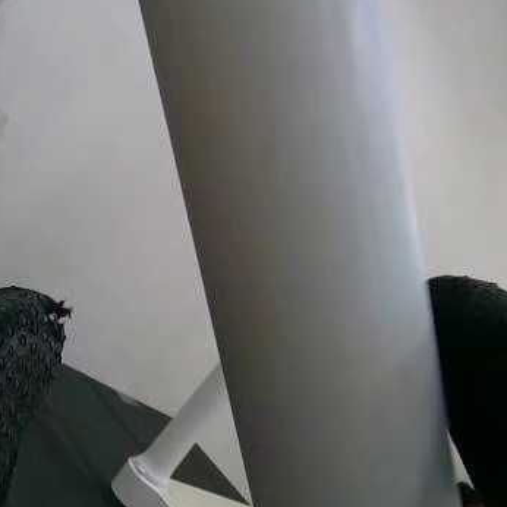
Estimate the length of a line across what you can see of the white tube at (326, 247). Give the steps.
Real size ≈ 3.2 cm
Edges: (201, 267), (414, 234)
Apparent size = √((414 - 201)² + (267 - 234)²) = 216 px
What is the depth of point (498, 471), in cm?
7.7
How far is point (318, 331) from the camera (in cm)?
8.2
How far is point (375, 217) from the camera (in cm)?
8.4
